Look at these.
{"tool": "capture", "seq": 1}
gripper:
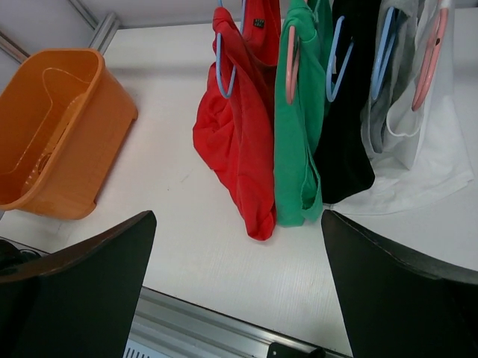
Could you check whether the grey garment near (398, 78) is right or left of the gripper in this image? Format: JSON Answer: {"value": "right"}
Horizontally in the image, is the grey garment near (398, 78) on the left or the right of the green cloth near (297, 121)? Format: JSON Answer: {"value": "right"}
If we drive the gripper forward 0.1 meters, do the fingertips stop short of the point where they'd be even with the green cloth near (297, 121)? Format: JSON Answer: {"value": true}
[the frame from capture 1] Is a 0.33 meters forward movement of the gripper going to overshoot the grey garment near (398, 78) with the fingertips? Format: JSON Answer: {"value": true}
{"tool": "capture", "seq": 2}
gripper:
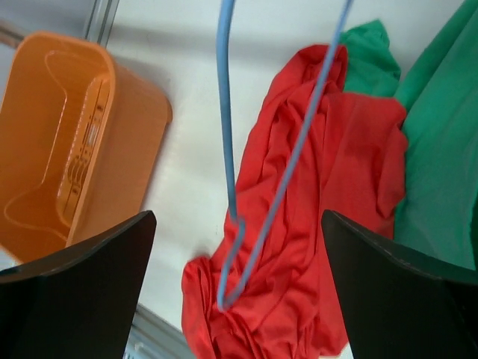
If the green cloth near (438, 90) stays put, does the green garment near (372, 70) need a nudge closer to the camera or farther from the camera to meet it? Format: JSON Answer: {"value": "closer"}
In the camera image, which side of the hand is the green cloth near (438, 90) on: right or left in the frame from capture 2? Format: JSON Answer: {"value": "right"}
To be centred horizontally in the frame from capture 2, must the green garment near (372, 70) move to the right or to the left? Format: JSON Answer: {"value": "left"}
